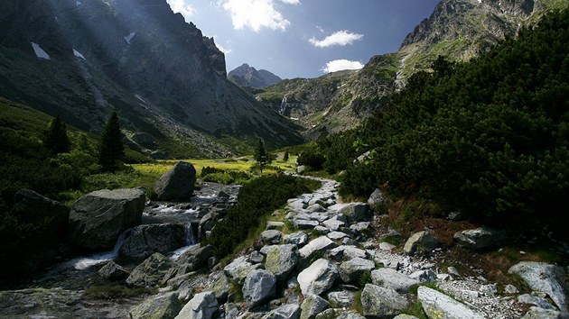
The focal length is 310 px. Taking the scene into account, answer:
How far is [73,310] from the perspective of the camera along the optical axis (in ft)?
35.9

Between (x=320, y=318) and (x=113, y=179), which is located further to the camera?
(x=113, y=179)

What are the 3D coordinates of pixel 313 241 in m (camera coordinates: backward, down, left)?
(-10.55, 2.82, -1.01)

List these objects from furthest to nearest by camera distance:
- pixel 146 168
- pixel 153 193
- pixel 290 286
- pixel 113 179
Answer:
pixel 146 168 > pixel 113 179 > pixel 153 193 > pixel 290 286

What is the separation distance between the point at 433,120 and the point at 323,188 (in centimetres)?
871

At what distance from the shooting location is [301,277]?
8.94 m

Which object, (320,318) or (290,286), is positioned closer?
(320,318)

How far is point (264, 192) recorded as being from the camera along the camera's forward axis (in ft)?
60.7

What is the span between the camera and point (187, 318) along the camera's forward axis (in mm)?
8570

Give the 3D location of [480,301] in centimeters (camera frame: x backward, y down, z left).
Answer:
(-666, 309, -427)

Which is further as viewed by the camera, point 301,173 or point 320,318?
point 301,173

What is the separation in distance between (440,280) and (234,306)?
18.5 ft

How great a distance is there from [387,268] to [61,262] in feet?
54.0

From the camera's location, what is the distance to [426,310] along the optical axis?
643 cm

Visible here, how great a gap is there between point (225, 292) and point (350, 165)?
11882 millimetres

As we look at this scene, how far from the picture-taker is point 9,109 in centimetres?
7031

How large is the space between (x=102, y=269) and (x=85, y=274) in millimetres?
967

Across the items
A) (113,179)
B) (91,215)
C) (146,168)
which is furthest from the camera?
(146,168)

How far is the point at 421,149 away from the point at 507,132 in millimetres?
2451

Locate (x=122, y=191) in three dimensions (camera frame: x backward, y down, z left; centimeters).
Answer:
(-2164, 226, 1145)

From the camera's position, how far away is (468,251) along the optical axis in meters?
8.43

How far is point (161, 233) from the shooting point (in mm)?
18172

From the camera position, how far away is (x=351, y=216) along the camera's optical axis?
12.5m
